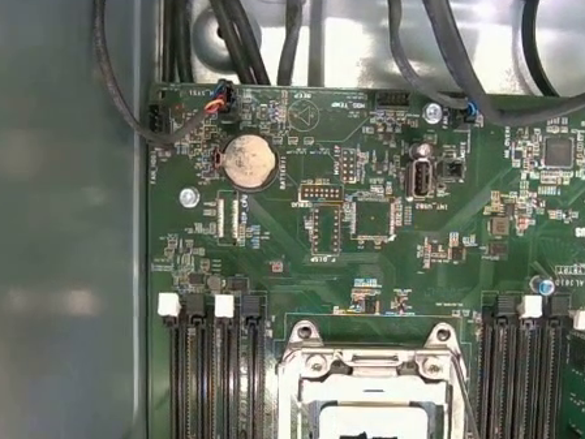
camera-to-surface at column 284, row 275 distance: 20.8 centimeters
proximity winner the surface at column 57, row 124 vs the surface at column 364, row 382: the surface at column 57, row 124
3D dist the surface at column 463, row 166 to the surface at column 57, row 124: 14.2 centimeters
